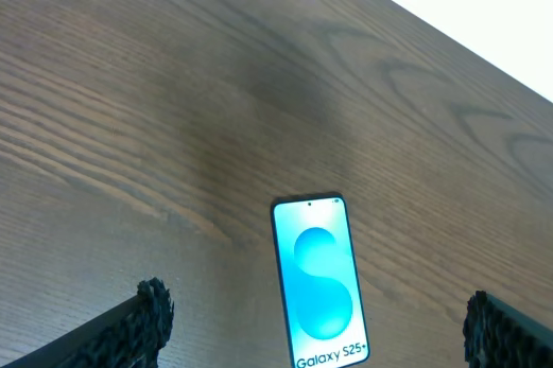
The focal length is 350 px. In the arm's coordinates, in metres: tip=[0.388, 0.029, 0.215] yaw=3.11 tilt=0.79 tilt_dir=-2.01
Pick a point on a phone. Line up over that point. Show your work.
Phone: pixel (328, 339)
Going straight down, the gripper lands at: (219, 288)
Error right in the image ≈ 0.097 m
Error up in the image ≈ -0.043 m
Image right, in the arm's axes = (cos(yaw), sin(yaw)) = (cos(3.11), sin(3.11)) = (-1.000, 0.032)
Image up, in the arm's axes = (-sin(yaw), cos(yaw)) = (-0.032, -1.000)
Move = error right × image right + error up × image up = 0.097 × (-1.000, 0.032) + (-0.043) × (-0.032, -1.000) = (-0.096, 0.046) m
Target = tip + move = (0.388, 0.029) + (-0.096, 0.046) = (0.292, 0.075) m
Distance to move = √((-0.096)² + 0.046²) = 0.106 m
Lined up before the move (within 0.02 m)? 0.106 ≥ 0.02, so no
